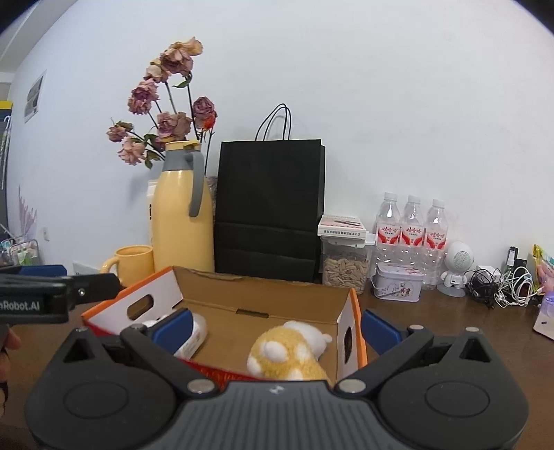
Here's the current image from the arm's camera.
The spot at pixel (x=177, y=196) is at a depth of forty-eight centimetres.
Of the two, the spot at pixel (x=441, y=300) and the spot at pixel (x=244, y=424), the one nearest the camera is the spot at pixel (x=244, y=424).
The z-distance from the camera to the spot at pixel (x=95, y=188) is eighty-nine centimetres.
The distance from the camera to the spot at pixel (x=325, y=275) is fifty-six centimetres.
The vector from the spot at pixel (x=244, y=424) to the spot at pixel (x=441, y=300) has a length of sixty-one centimetres.
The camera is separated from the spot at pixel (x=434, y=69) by forty-seven centimetres.
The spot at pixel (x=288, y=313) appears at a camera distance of forty-three centimetres.
